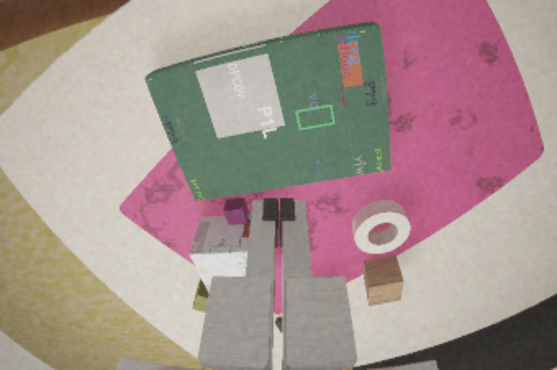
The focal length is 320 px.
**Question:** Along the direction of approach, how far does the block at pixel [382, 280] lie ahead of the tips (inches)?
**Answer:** About 3.5 inches along the axis.

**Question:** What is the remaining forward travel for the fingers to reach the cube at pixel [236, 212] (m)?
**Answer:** 0.109 meters.

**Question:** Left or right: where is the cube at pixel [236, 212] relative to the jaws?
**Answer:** For the cube at pixel [236, 212], it's left.

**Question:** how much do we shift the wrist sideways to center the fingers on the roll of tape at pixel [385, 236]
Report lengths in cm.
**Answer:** 11.7 centimeters right, approximately.

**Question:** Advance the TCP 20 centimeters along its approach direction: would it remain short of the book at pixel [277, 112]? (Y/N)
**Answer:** N

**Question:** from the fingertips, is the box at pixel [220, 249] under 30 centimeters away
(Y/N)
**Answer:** Y

